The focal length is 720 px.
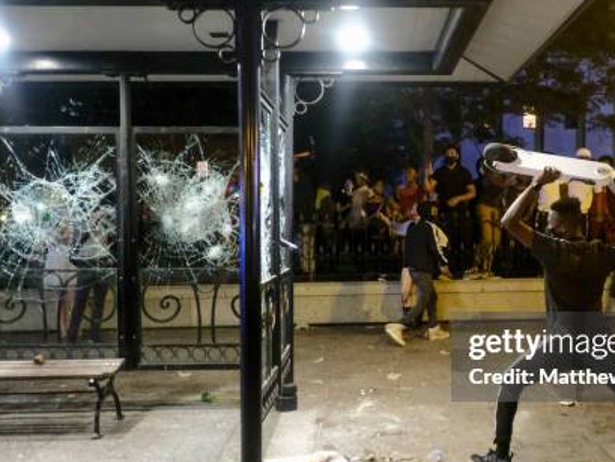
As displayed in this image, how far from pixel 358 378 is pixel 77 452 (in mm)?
3182

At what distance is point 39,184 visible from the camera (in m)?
8.22

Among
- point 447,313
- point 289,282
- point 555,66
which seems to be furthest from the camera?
point 555,66

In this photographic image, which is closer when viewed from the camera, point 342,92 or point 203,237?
point 203,237

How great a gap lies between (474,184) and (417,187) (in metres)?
0.98

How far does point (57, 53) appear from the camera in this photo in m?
7.28

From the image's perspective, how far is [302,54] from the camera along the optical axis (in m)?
6.98

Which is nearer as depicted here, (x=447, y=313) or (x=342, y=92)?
(x=447, y=313)

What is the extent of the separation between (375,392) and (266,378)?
6.69ft

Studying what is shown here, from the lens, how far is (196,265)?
8.47 m

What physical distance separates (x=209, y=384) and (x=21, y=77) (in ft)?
12.0

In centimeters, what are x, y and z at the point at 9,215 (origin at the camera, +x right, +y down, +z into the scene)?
(-329, -16, 833)

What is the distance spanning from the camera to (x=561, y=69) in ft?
57.6

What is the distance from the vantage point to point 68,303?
886cm

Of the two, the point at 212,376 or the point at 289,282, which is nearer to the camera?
the point at 289,282

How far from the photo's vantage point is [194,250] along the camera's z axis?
8362 millimetres

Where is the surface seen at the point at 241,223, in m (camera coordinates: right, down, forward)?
(-0.42, -0.05, 4.68)

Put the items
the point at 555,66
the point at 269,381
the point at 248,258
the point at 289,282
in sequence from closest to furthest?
the point at 248,258, the point at 269,381, the point at 289,282, the point at 555,66

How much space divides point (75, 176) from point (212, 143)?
316 centimetres

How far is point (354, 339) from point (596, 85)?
11253 mm

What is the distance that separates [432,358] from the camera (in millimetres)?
8667

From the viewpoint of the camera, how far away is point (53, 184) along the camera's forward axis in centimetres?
827

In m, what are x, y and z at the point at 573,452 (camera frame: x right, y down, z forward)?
(2.01, 1.67, 5.27)
